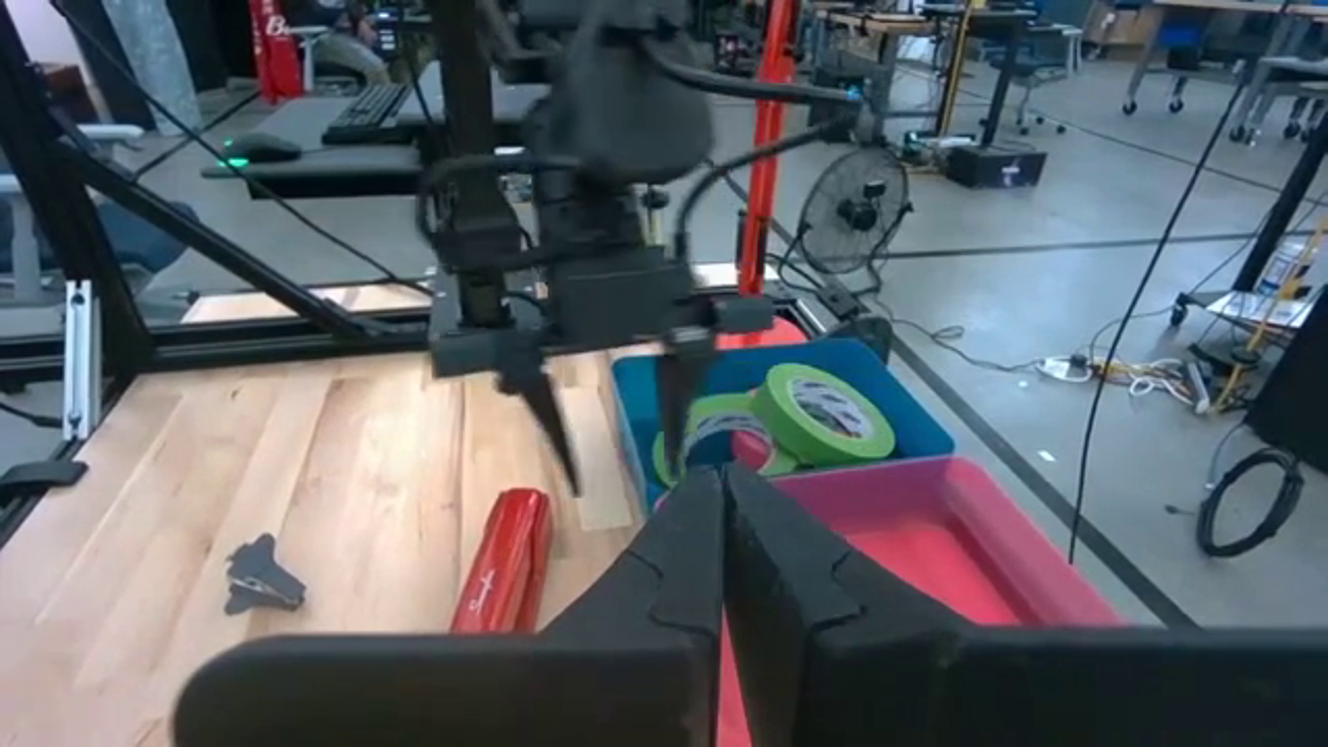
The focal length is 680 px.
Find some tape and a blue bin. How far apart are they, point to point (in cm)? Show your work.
Tape: pixel (826, 426), depth ≈ 55.2 cm
Blue bin: pixel (845, 360), depth ≈ 65.8 cm
Offset in the image plane ≈ 7.3 cm
Depth offset = 65.8 − 55.2 = 10.6 cm
Distance = √(offset in the image plane² + depth offset²) = √(7.3² + 10.6²) = 12.9 cm
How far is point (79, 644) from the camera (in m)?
0.434
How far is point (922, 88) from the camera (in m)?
5.333
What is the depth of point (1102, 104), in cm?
600.5
